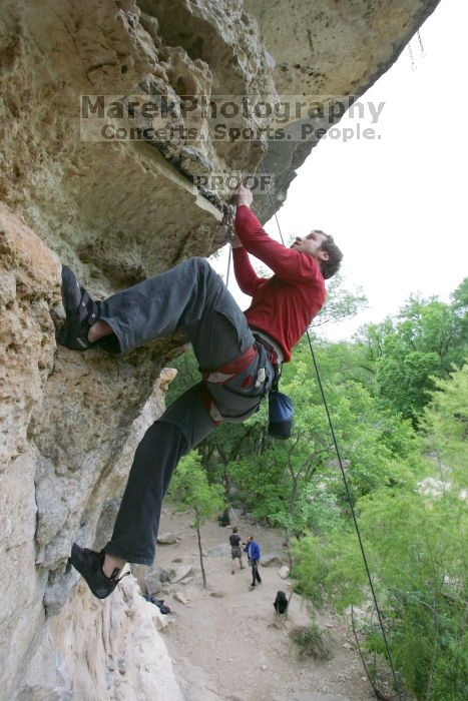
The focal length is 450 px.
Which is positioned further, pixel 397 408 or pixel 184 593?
pixel 397 408

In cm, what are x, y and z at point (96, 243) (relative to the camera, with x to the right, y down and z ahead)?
(-93, -72, 301)

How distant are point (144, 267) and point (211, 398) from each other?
112cm

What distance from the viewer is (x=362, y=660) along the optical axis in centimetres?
998

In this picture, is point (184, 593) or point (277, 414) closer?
point (277, 414)

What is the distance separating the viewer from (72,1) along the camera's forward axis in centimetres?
187

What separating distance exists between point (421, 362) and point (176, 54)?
76.5 feet

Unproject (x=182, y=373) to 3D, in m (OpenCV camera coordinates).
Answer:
(-2.28, 1.01, 19.92)

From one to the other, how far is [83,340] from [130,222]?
1.13 m

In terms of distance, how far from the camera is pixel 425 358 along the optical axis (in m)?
23.5

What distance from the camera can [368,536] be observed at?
9148 mm

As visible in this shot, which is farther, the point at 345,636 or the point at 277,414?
the point at 345,636

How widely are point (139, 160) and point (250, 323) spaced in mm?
1303

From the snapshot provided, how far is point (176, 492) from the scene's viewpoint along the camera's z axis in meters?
14.1

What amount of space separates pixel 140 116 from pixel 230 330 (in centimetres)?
135

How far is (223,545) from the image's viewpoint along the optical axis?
1664 cm

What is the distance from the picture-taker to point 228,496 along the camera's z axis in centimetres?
2119

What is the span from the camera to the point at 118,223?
3.08 m

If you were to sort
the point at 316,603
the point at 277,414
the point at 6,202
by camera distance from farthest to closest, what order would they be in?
the point at 316,603 → the point at 277,414 → the point at 6,202

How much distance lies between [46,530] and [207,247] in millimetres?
2370

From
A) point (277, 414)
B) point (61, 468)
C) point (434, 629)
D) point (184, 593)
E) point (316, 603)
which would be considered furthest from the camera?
point (184, 593)

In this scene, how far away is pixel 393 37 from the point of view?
3959 millimetres

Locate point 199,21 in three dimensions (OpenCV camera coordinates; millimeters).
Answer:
(-213, -2061, 2797)
